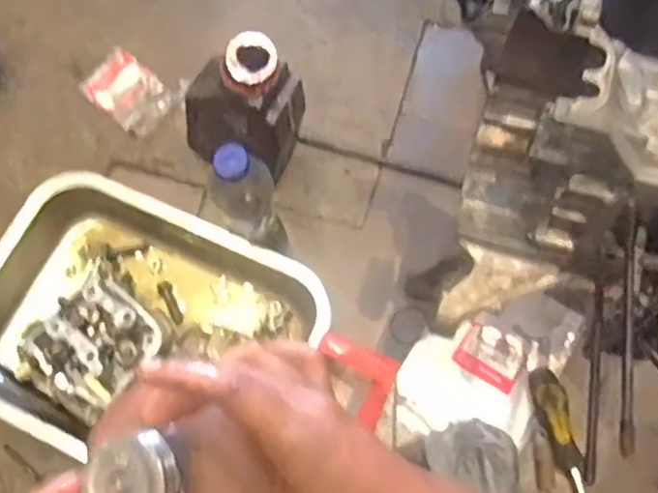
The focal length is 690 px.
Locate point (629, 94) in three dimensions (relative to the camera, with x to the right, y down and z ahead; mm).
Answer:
(192, -97, 448)

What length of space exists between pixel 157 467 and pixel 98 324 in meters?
0.375

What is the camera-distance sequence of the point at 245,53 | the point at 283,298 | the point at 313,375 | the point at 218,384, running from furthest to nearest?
the point at 283,298
the point at 245,53
the point at 313,375
the point at 218,384

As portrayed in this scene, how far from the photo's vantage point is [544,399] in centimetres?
71.2

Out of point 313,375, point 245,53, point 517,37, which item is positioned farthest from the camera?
point 245,53

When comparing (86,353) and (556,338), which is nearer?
(86,353)

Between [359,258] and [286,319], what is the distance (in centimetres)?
11.3

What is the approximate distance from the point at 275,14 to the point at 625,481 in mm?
687

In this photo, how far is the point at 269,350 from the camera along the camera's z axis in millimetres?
357

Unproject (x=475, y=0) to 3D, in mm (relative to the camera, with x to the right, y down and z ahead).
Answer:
(114, -192, 542)

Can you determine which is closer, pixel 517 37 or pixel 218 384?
pixel 218 384

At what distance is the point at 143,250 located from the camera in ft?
2.565

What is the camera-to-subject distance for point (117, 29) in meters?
0.886

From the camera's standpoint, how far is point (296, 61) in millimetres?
889

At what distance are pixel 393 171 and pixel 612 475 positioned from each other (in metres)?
0.399

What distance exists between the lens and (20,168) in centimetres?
83.3

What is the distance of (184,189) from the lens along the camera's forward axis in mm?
812

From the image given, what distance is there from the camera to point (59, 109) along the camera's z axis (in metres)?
0.858

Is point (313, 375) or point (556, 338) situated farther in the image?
point (556, 338)

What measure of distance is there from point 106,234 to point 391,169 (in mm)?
344

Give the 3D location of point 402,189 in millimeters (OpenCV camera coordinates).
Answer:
(86, -67, 817)

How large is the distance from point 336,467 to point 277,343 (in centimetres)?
8.0

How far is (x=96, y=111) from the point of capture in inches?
33.63
